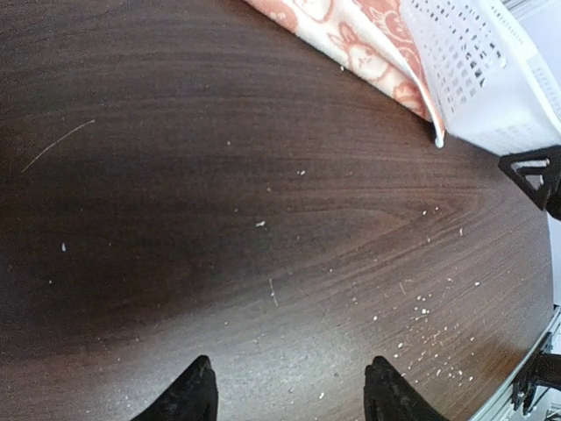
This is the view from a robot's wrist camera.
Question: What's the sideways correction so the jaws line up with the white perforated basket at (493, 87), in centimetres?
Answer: right 18.1

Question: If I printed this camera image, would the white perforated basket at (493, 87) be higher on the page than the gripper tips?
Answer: yes

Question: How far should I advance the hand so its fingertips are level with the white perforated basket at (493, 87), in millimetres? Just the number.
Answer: 170

